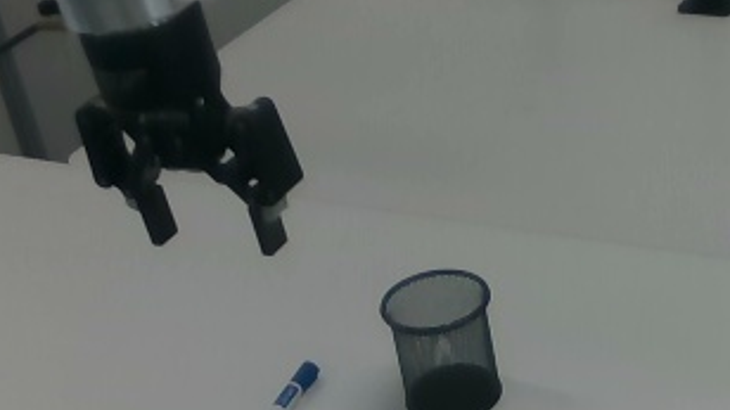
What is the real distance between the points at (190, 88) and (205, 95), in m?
0.011
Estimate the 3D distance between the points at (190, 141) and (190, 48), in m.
0.060
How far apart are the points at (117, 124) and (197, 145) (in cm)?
7.3
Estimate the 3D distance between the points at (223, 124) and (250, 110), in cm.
2.5
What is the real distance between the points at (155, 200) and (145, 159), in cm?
5.0
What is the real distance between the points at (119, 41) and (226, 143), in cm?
9.4
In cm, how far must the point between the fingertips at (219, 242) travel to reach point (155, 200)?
5.3
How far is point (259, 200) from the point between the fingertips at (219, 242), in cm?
7.1
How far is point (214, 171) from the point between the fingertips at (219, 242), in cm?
7.5
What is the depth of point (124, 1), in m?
0.826
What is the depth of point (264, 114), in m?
0.883
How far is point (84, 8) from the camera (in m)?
0.831
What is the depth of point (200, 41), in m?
0.873
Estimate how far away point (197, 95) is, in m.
0.876
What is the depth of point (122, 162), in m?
0.969
